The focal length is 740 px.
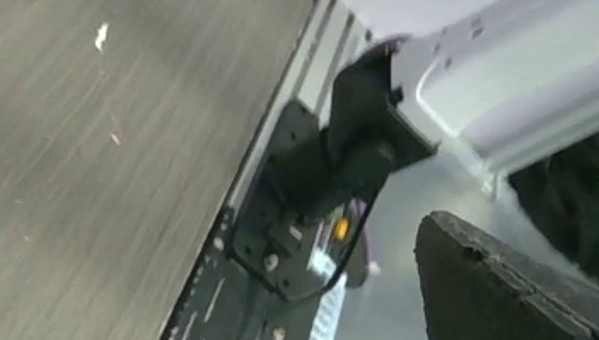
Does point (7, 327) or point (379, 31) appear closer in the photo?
point (7, 327)

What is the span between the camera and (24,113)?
18.47 inches

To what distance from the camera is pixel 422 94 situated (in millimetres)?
515

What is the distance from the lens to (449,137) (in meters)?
0.536

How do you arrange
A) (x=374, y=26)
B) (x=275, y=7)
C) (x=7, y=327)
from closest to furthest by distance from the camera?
(x=7, y=327) < (x=275, y=7) < (x=374, y=26)

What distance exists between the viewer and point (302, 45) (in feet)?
2.479

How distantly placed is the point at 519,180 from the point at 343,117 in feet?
1.559

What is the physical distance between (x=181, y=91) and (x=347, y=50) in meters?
0.274

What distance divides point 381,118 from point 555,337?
0.434m

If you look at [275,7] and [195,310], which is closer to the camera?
[195,310]

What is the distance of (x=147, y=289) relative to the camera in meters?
0.482

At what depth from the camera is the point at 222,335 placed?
511 mm

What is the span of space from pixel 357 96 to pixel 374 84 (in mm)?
16

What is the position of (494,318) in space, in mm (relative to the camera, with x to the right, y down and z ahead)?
(27, 21, 111)

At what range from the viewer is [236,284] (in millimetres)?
542

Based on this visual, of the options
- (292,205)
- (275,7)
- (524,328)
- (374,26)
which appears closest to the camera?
(524,328)

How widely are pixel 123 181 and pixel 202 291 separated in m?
0.094

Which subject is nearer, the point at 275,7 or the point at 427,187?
the point at 275,7

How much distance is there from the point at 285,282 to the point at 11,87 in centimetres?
24.9

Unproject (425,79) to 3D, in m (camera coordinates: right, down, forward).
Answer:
(0.084, -0.062, 0.512)

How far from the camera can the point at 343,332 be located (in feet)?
1.986

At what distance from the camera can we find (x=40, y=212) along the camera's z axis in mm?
446

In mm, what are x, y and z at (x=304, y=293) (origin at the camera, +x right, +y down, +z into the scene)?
(2, 95, 582)
